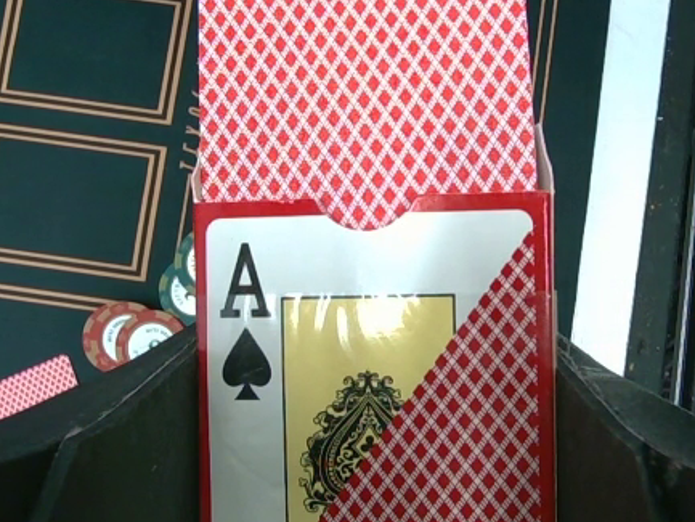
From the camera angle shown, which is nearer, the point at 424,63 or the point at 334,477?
the point at 334,477

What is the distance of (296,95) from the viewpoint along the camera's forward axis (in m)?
0.12

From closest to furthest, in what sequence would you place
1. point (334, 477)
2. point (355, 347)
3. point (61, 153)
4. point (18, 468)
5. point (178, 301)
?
point (18, 468) → point (334, 477) → point (355, 347) → point (178, 301) → point (61, 153)

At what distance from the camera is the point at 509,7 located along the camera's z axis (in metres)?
0.12

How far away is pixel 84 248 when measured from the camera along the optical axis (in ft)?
1.23

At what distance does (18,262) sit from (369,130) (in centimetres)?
32.4

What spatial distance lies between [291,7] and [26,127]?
0.31 metres

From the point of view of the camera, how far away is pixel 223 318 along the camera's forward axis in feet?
0.38

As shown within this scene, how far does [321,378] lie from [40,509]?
0.07 m

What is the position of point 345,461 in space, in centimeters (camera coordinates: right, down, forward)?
(0.0, 3.0, 9.5)

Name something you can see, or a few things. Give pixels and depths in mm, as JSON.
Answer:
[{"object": "card box", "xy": [373, 444], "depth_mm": 110}]

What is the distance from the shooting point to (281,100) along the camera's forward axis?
121 mm

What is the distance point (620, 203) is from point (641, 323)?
0.234 ft

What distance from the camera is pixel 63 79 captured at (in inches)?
14.99

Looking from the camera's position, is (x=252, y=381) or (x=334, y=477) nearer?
(x=334, y=477)

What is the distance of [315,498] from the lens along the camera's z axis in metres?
0.07

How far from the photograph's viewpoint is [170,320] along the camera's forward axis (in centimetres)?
34.9

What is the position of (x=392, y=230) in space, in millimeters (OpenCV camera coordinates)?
(8, -5, 113)
